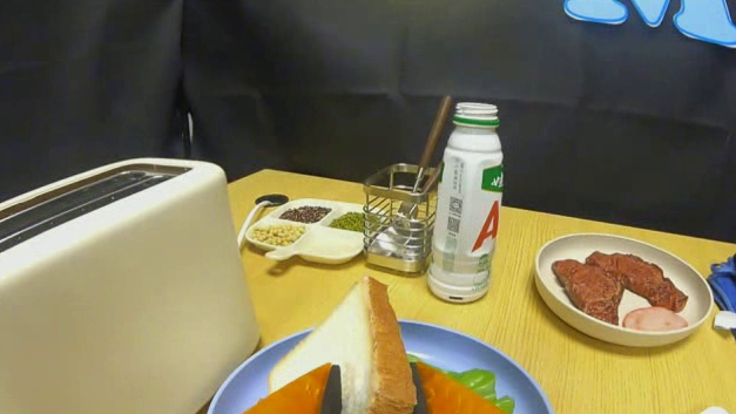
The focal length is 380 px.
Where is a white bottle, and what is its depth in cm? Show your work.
Pixel: (466, 204)
Endpoints: (438, 198), (500, 207)
Apparent span = sqrt((500 - 438)^2 + (207 - 198)^2) = 63 px
Real span ≈ 5.4 cm
Depth = focal length * real span / apparent span = 380 * 5.4 / 63 = 32.6 cm
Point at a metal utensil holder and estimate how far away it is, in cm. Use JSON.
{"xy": [402, 218], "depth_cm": 40.8}
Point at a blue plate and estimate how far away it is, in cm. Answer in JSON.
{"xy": [479, 348], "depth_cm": 25.1}
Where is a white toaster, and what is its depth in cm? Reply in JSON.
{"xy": [87, 309], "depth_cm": 13.2}
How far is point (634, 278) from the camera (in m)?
0.346
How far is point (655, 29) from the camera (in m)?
0.436
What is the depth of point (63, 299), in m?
0.119
